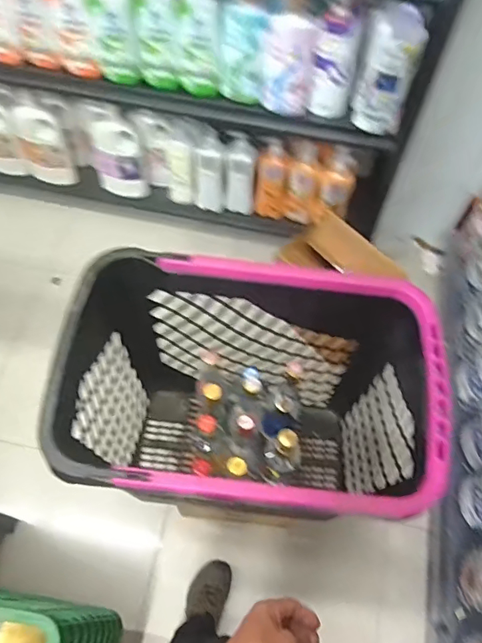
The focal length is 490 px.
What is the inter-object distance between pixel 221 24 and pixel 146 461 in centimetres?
101.7

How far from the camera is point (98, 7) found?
48.06 inches

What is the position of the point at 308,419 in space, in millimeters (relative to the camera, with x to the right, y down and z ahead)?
(158, 235, 1122)

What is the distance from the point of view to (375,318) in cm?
94.4

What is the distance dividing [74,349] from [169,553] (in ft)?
2.42

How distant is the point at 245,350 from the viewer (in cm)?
96.9

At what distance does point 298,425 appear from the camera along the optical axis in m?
1.08

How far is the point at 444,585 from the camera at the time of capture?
3.613 ft

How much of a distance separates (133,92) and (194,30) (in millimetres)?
275

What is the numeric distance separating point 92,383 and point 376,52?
97.3 cm

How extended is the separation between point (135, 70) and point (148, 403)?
2.745 ft

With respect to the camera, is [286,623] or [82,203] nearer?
[286,623]

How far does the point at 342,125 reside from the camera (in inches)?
53.79

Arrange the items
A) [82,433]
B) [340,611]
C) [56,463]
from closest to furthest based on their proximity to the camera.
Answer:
[56,463]
[82,433]
[340,611]

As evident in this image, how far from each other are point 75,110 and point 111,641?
4.948ft

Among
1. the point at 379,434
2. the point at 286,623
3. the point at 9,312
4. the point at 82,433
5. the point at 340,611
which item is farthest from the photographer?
the point at 9,312

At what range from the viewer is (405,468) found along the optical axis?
0.74m

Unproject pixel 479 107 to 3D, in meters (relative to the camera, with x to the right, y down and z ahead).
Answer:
(0.681, -0.595, 1.489)

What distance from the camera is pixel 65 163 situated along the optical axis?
1626mm

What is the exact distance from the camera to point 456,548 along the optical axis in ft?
3.66

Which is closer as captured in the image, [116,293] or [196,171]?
[116,293]

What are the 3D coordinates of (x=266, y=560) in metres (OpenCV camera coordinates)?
(0.066, 0.626, 1.196)

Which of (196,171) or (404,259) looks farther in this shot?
(404,259)
